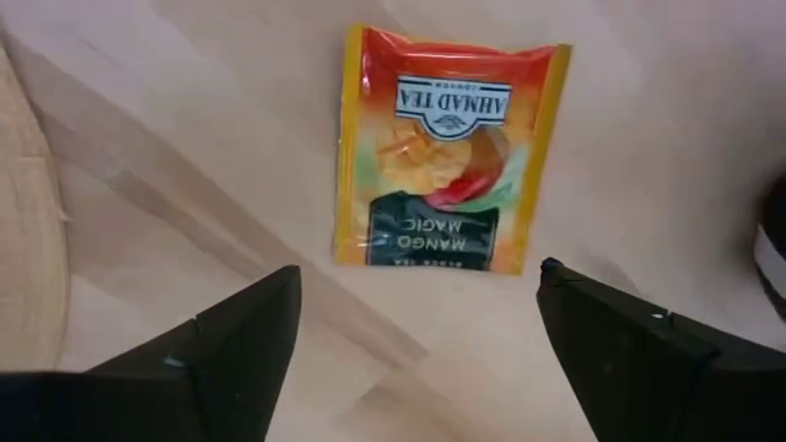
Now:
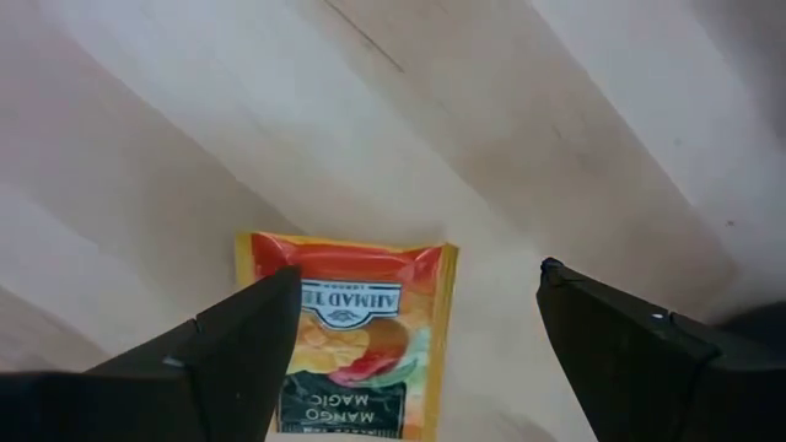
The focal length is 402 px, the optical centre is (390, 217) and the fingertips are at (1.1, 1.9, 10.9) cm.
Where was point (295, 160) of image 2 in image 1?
out of view
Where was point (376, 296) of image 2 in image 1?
[486, 99]
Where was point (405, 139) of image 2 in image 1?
out of view
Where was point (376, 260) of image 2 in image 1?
[489, 60]
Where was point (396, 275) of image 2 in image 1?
[508, 74]
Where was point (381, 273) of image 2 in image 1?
[493, 72]
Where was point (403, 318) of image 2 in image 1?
[507, 129]
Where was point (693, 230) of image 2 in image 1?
out of view
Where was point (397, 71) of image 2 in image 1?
out of view
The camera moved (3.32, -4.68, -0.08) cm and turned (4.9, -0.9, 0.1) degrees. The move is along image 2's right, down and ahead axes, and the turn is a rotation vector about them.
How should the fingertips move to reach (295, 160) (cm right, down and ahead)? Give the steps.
In image 1: out of view, so can't triangulate
Estimated depth ~ 11.1 cm
Right of the camera = (x - centre x) * depth / focal length = (295 - 390) * 11.1 / 402 = -2.6 cm
Down from the camera = (y - centre y) * depth / focal length = (160 - 217) * 11.1 / 402 = -1.6 cm
From the fingertips = (right, down, depth) - fingertips = (-2.6, -1.6, 11.1) - (1.1, 1.9, 10.9) = (-3.7, -3.5, 0.2) cm
Would closing now pinch that exact spot? no
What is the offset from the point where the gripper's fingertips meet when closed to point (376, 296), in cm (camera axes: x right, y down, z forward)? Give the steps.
In image 1: (486, 99)
Lens distortion: small
Without the rotation = (486, 99) rotated by (-4.9, 0.9, -0.1) degrees = (490, 135)
Shift in y = 135 - 296 = -161 px
Pixels from centre = 135 - 217 = -82 px
Depth = (focal length * move down - pixels from centre * move ahead) / shift = (402 * (-4.68) - (-82) * (-0.08)) / (-161) = (-1881.36 - 6.56) / (-161) = -1887.92 / (-161) = 11.7 cm
Right of the camera = (x - centre x) * depth / focal length = (376 - 390) * 11.7 / 402 = -0.4 cm
Down from the camera = (y - centre y) * depth / focal length = (296 - 217) * 11.7 / 402 = 2.3 cm
From the fingertips = (right, down, depth) - fingertips = (-0.4, 2.3, 11.7) - (1.1, 1.9, 10.9) = (-1.5, 0.4, 0.8) cm
Would closing now pinch that exact spot? maybe
